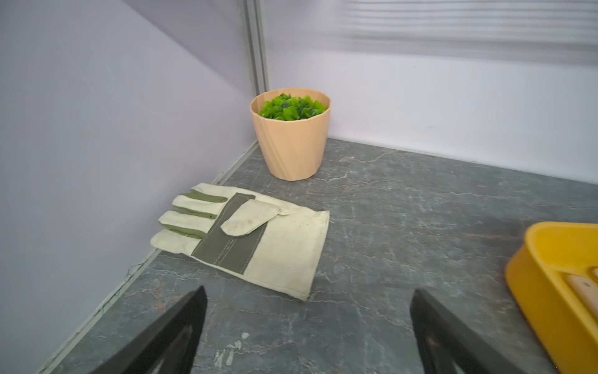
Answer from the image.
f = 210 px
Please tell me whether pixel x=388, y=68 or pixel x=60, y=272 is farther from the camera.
pixel x=388, y=68
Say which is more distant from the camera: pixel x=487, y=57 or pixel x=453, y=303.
pixel x=487, y=57
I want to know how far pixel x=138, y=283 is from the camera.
26.6 cm
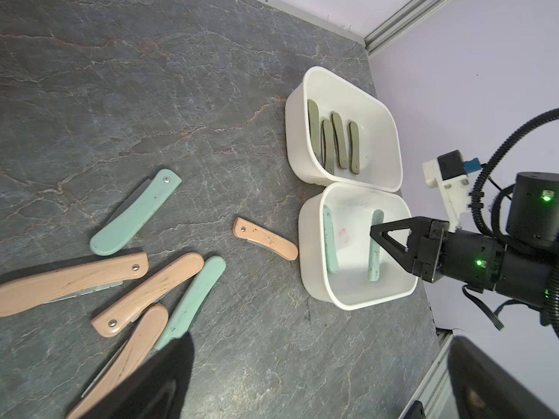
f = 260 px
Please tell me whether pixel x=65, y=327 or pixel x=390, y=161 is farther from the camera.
pixel x=390, y=161
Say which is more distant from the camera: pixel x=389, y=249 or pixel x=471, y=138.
pixel x=471, y=138
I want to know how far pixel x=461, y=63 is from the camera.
51.4 cm
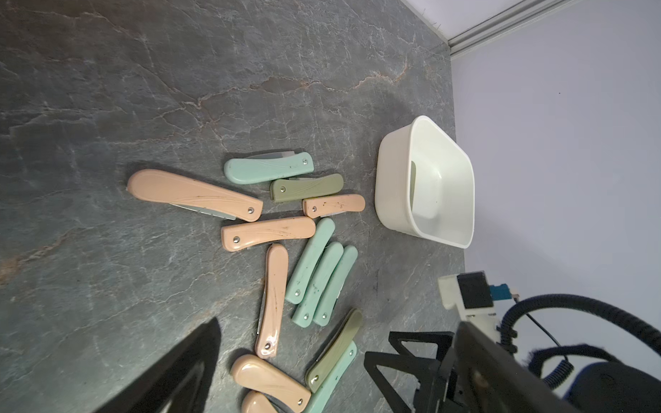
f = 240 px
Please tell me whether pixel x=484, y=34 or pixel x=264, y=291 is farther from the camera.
pixel x=484, y=34
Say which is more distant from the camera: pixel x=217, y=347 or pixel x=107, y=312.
pixel x=107, y=312
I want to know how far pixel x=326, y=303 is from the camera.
28.0 cm
